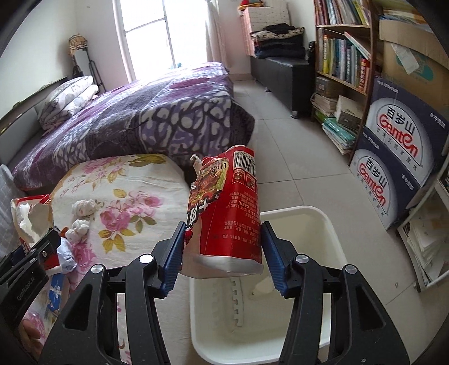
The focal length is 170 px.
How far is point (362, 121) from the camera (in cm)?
53.0
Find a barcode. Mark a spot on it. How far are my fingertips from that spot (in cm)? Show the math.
Where the fingertips would meet: at (225, 231), depth ~ 12.9 cm
Barcode: at (244, 160), depth ~ 12.4 cm
Ahead = object depth - fingertip depth = 12.4 - 12.9 = -0.5 cm
Right of the fingertips ~ 1.3 cm
Down from the fingertips ~ -5.3 cm
Straight-line distance = sqrt(ahead**2 + right**2 + down**2) = sqrt((-0.5)**2 + 1.3**2 + (-5.3)**2) = 5.5 cm
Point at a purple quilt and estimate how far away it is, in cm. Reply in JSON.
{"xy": [184, 113], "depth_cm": 46.2}
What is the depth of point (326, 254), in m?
0.238
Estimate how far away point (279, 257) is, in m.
0.078
